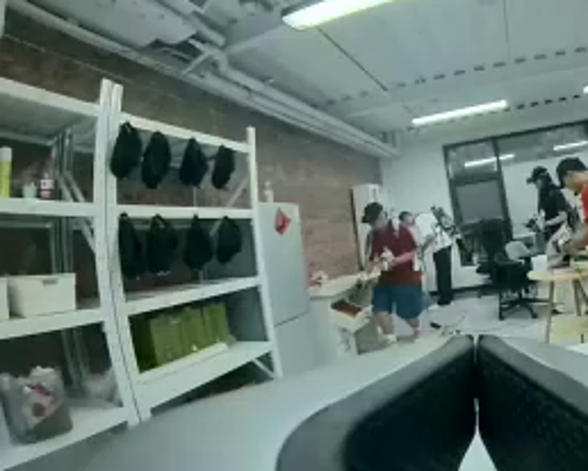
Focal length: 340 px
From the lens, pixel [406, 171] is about 5.0 m away.
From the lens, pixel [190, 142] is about 2.1 m away.
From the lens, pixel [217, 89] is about 3.0 m away.
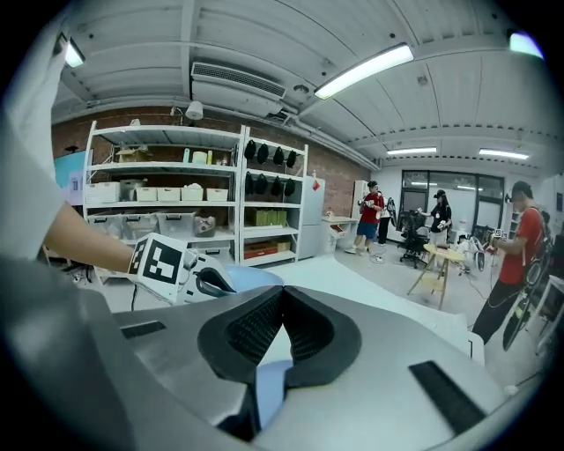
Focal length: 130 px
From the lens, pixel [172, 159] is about 1.6 m away.
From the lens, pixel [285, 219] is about 2.3 m away.
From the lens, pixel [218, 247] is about 1.6 m away.
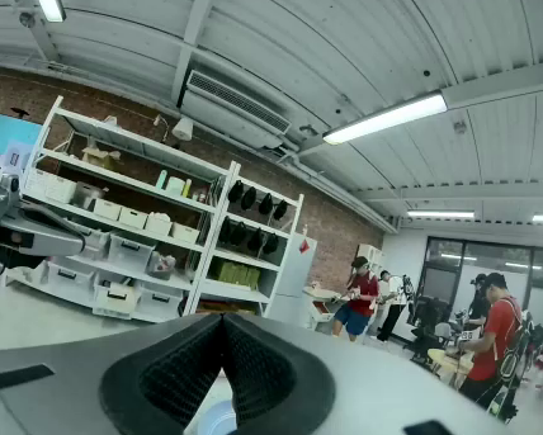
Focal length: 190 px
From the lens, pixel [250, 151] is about 2.8 m away.
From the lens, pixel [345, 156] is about 3.2 m away.
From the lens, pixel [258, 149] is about 2.9 m away.
